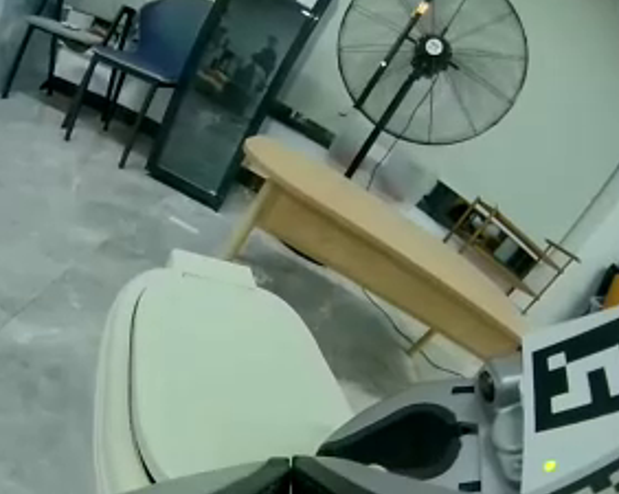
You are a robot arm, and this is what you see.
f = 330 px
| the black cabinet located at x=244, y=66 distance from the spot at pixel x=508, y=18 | 107.1 cm |
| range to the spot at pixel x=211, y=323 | 29.4 cm |
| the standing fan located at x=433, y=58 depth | 128.9 cm |
